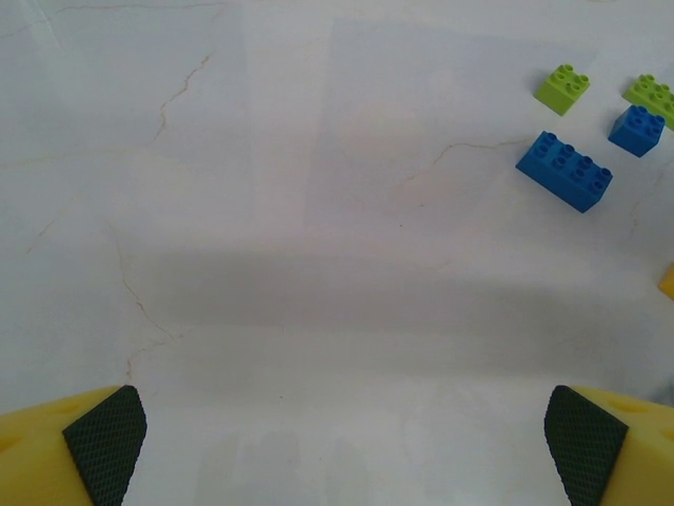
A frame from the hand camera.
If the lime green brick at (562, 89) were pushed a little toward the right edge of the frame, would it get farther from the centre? yes
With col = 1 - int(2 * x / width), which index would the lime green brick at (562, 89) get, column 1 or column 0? column 0
